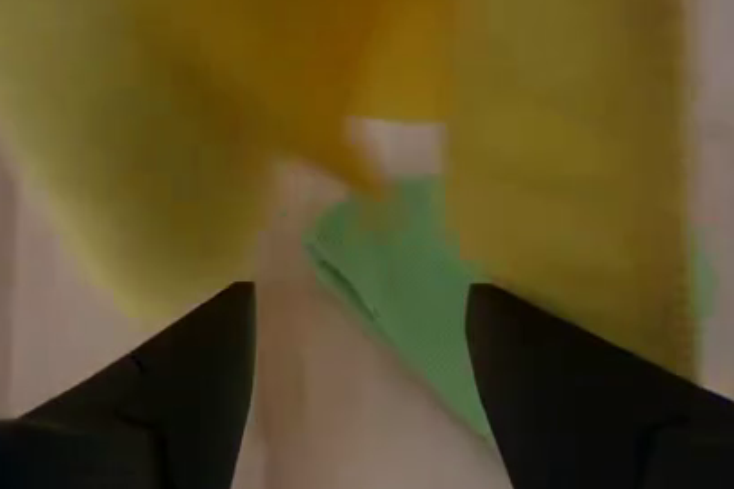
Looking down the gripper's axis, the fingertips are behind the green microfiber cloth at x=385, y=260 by 14.5 centimetres.
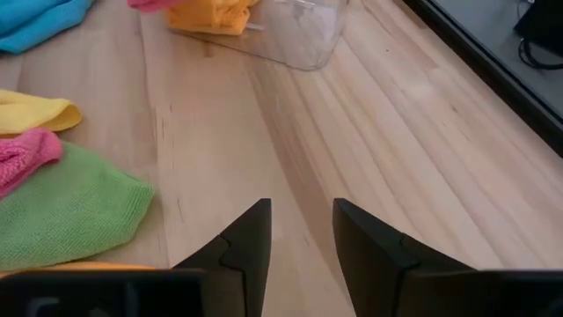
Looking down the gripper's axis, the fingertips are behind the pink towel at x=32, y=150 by 10.7 centimetres.
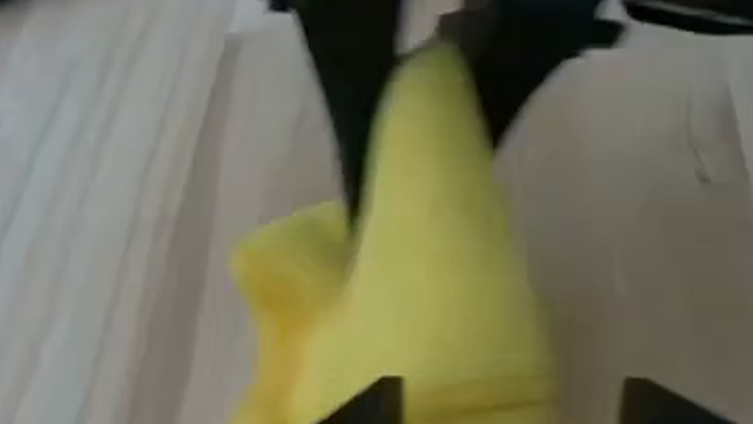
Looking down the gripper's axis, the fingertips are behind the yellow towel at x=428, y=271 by 3.6 centimetres.
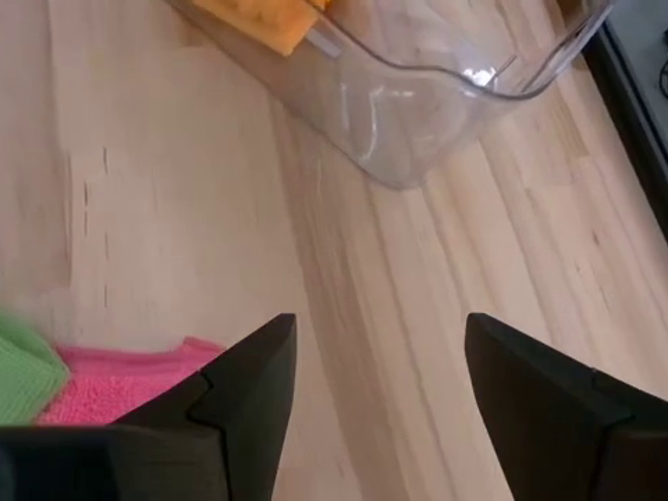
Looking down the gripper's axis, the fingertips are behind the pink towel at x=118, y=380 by 6.3 centimetres.
